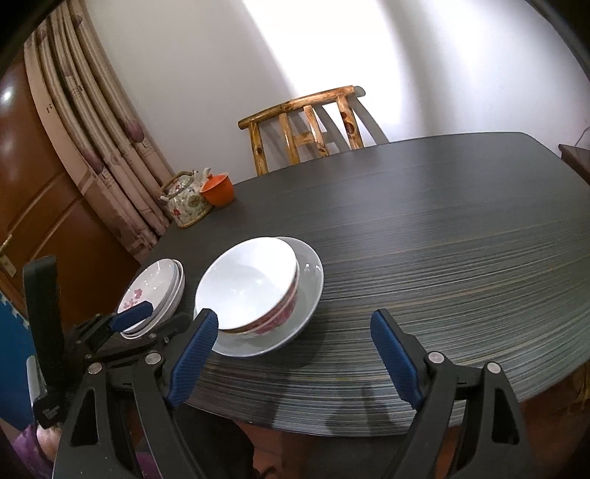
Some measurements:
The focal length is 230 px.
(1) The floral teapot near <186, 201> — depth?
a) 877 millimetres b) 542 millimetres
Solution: b)
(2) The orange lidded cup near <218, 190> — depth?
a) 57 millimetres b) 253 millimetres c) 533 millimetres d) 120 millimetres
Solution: c)
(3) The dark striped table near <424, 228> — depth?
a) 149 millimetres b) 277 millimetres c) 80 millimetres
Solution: b)
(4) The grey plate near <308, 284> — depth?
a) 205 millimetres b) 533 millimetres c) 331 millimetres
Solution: a)
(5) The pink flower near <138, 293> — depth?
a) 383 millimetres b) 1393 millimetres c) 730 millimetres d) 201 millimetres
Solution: a)
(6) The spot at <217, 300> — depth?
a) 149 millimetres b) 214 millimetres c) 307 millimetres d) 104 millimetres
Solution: b)
